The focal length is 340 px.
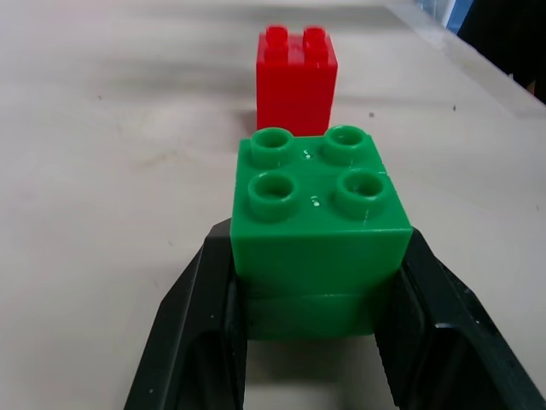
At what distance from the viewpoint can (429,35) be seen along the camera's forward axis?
257 millimetres

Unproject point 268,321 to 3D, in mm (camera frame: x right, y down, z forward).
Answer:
(-1, 26, 77)

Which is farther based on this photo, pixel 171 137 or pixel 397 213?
pixel 171 137

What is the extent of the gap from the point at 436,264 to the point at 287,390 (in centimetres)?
4.2

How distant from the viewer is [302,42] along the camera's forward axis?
0.137m

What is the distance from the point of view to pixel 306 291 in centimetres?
7.0

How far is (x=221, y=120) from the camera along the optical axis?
16.6 centimetres

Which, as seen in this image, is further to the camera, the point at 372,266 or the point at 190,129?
the point at 190,129

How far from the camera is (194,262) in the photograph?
0.238ft

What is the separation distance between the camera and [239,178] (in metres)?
0.076

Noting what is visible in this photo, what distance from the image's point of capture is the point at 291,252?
64 millimetres

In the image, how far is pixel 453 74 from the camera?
0.211m

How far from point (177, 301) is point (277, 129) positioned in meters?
0.046

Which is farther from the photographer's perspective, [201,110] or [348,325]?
[201,110]

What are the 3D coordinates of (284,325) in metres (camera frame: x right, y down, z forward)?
(0.003, 0.028, 0.078)

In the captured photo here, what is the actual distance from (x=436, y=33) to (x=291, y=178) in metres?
0.261

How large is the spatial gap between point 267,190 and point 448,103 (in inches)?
6.28

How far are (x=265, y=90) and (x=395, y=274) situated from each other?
91 millimetres

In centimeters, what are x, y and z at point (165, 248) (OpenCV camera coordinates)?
(-3.6, 1.4, 11.2)

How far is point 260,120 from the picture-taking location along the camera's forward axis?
0.457ft

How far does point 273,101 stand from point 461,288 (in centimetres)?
9.8
